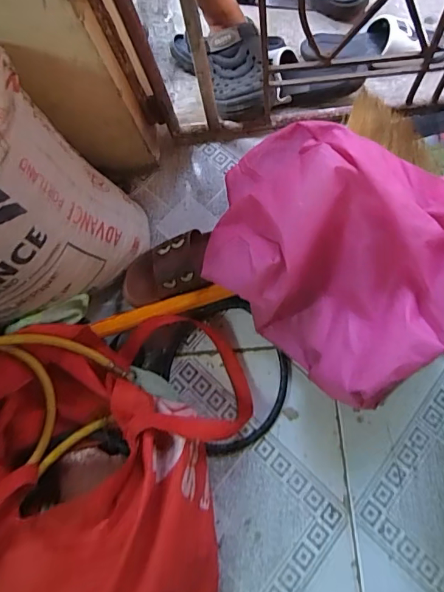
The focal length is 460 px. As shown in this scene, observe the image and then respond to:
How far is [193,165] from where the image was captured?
30.00 inches

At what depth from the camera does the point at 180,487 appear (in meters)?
0.573

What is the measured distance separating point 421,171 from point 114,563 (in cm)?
54.1

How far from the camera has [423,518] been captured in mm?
617

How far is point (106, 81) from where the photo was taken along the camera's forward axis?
1.799 ft

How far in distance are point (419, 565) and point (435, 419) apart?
0.159 metres

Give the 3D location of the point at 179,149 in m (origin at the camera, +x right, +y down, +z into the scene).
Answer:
(-0.072, -0.264, 0.772)

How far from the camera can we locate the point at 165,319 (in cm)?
68.0

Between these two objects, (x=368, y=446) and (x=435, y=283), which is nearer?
(x=435, y=283)

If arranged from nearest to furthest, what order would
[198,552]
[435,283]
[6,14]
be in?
[6,14], [435,283], [198,552]

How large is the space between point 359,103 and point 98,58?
17.34 inches

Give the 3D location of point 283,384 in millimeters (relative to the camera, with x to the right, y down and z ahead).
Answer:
(88, 106, 664)

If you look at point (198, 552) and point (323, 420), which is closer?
point (198, 552)

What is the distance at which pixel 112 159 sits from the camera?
0.729 m

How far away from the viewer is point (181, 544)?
57.2cm

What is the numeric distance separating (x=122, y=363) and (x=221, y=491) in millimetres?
205

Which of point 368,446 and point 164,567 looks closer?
point 164,567

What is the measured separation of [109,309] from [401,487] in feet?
1.518

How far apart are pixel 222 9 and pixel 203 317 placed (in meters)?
0.521

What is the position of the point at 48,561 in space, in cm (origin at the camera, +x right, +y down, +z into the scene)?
(-16.7, 24.6, 54.4)

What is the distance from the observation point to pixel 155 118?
69.8 centimetres

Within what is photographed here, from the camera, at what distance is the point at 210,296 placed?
66.5 cm

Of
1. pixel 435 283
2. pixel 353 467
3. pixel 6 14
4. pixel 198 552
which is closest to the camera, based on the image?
pixel 6 14
